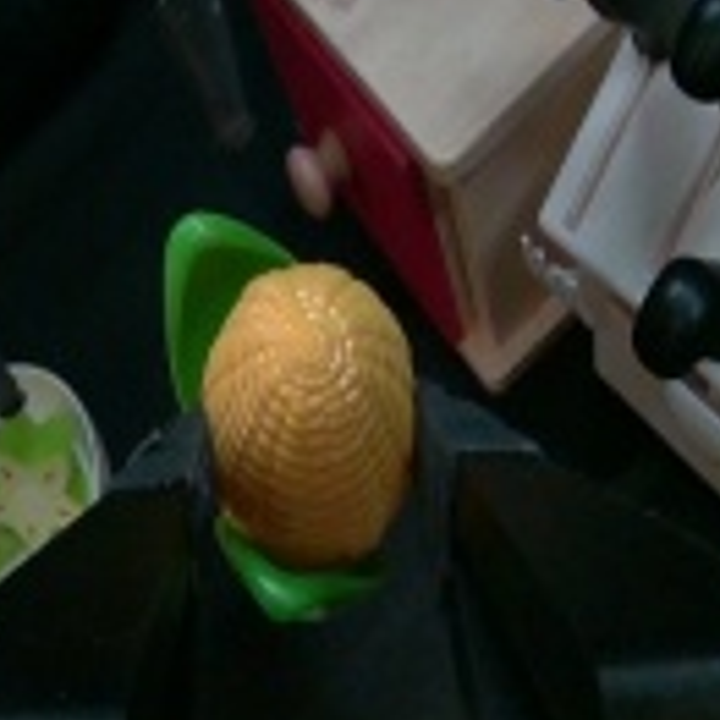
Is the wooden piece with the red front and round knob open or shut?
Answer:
It looks shut.
Please report the distance between the lens and the spot at pixel (250, 711). (Unit: centimeters) Roughly is fine.
Answer:
29 cm
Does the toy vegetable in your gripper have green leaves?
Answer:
Yes, it does.
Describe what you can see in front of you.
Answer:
A toy corn cob with yellow kernels and green leaves is between the dark jaws of my gripper. Behind it are a wooden box-like object with a red front and a round knob, and a pale object with black knobs. At the left edge is part of a round, pale-rimmed item with a green and cream pattern, and the background is dark.
